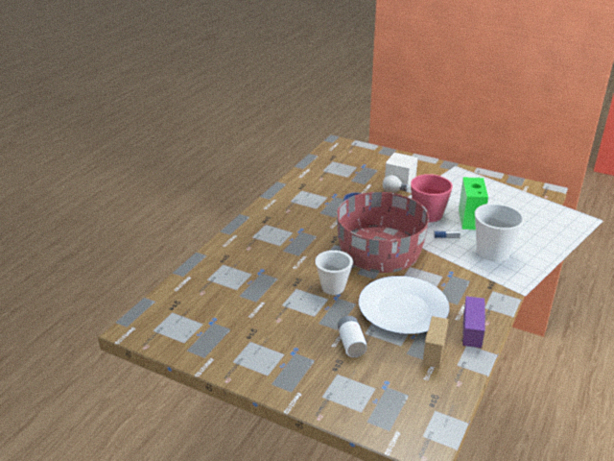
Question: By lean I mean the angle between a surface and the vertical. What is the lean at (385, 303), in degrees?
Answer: 89

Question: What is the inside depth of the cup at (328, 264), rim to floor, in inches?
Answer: 2.2

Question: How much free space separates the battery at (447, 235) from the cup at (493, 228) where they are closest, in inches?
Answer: 1.5

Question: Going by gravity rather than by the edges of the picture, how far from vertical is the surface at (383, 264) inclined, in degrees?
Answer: 12

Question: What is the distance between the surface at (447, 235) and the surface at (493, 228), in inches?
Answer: 4.9

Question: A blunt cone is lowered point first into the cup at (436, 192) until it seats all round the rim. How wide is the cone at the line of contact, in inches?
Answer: 3.1

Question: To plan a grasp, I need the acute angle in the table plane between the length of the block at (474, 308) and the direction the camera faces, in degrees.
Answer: 12

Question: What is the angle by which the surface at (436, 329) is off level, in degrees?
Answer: 0

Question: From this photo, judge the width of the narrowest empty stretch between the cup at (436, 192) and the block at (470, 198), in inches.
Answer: 0.9

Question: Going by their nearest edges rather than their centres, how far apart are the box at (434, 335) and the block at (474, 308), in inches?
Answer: 1.1

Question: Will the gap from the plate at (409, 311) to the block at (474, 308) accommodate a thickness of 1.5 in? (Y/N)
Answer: N

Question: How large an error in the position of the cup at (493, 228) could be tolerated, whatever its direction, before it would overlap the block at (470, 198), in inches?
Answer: 1.3

